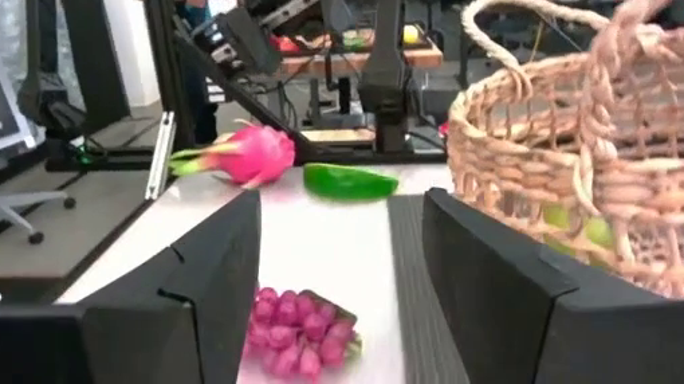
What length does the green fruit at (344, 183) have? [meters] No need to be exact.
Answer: ~0.14 m
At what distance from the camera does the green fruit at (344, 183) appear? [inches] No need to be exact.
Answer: ~24 in
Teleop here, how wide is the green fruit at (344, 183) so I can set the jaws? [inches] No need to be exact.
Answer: ~2 in
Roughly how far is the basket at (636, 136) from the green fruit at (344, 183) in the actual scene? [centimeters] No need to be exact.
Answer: ~34 cm
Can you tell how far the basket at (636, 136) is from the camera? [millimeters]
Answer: ~428 mm
